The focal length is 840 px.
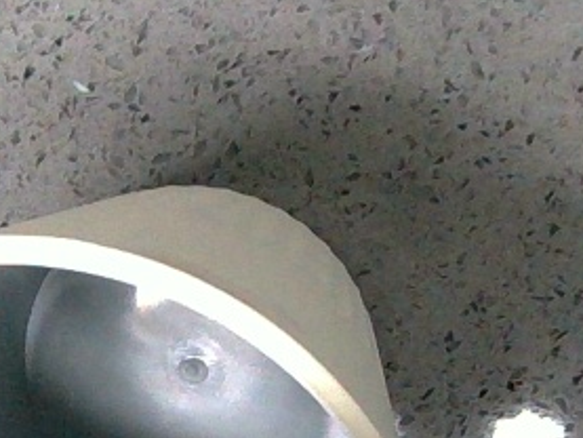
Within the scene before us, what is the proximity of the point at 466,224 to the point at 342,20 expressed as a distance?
0.048 meters

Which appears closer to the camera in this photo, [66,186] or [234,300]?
[234,300]

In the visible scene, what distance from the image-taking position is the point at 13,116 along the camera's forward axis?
18.2cm

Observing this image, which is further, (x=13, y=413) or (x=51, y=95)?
(x=51, y=95)

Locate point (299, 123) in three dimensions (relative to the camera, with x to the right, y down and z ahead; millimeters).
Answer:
(2, -19, 173)

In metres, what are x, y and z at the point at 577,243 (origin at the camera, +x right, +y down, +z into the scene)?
(0.057, 0.005, 0.167)

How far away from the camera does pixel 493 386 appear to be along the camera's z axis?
0.171 meters

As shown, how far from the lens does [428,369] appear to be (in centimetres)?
17.3

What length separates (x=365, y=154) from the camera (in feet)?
0.564

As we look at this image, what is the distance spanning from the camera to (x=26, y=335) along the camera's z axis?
0.548ft

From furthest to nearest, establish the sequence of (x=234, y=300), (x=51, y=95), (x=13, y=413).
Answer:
(x=51, y=95) > (x=13, y=413) > (x=234, y=300)

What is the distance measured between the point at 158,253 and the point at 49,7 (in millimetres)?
116

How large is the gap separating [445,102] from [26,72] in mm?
88

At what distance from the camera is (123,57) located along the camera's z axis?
0.178 meters

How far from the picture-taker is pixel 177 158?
0.177 meters

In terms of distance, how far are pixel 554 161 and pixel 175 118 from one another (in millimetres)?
77

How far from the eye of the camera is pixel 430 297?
172 millimetres

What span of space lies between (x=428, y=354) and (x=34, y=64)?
10.3 cm

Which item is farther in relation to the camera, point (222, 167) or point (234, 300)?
point (222, 167)

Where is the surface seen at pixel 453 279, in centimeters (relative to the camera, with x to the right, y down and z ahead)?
(3.3, 1.2, 17.1)

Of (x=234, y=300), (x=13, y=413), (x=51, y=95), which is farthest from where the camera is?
(x=51, y=95)

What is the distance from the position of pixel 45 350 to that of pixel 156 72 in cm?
6.1

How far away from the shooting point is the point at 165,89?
177 mm
